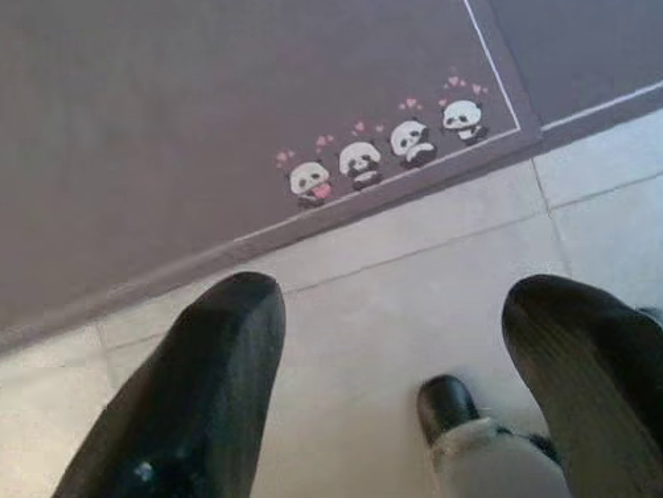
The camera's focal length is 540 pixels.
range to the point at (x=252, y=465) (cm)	8.3
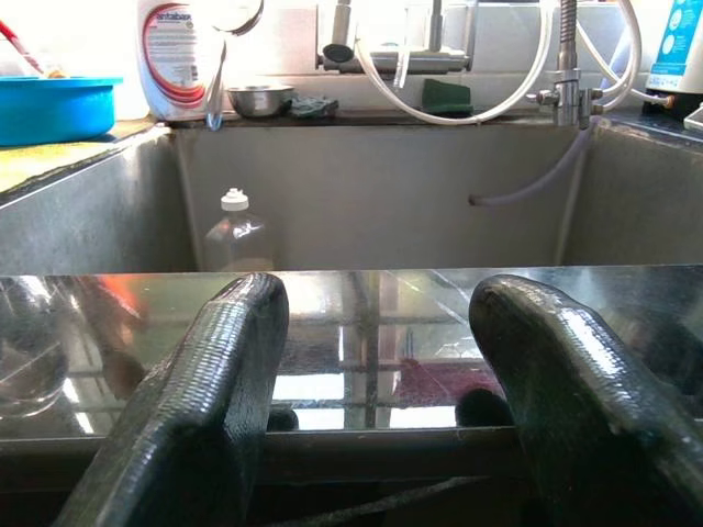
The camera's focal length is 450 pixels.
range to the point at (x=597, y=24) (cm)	53.4
